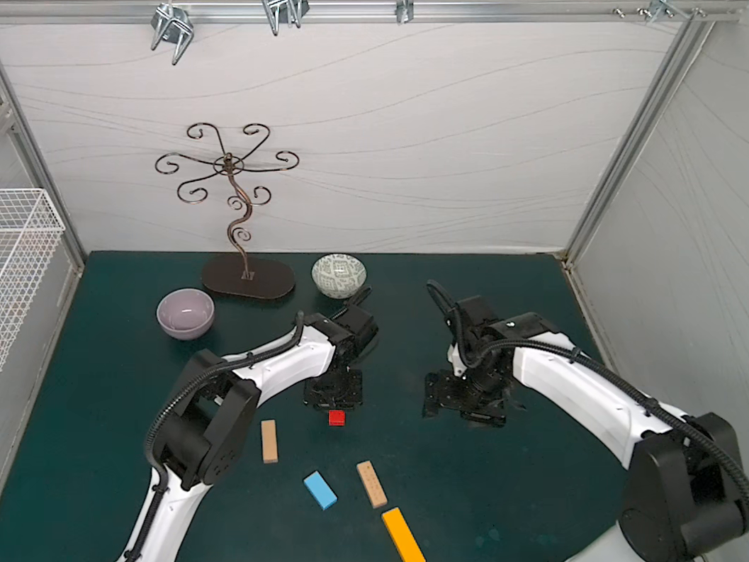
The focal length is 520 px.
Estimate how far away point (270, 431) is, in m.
0.941
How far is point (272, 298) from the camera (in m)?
1.150
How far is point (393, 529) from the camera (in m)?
0.835
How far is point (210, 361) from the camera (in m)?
0.597
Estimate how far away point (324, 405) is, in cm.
88.4
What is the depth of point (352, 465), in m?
0.901
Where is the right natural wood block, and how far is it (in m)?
(377, 497), 0.864 m
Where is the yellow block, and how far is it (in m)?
(412, 557), 0.808 m
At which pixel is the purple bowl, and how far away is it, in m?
(186, 312), 1.091 m
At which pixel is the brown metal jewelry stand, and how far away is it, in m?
(268, 278), 1.179 m
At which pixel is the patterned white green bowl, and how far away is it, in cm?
(337, 276), 118.9 cm
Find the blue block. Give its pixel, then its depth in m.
(322, 492), 0.872 m
